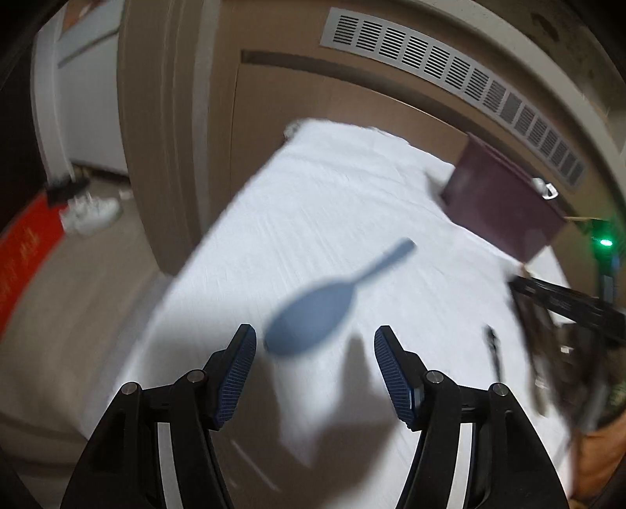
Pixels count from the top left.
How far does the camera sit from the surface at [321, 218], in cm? ~21 cm
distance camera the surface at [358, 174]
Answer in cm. ~27 cm
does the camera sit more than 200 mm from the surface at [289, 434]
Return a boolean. false
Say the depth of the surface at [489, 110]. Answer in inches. ~10 in
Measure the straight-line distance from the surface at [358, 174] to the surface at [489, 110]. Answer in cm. ~28 cm
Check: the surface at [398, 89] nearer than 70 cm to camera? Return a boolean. true
